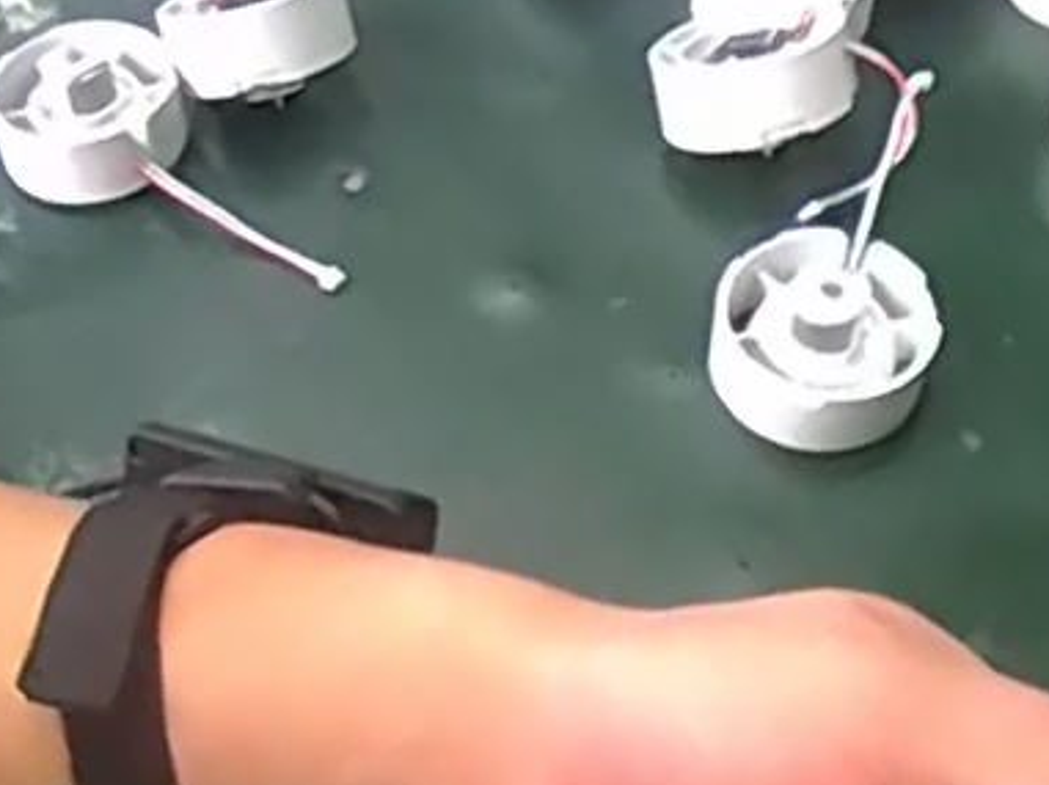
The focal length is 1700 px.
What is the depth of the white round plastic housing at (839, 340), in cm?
44.0
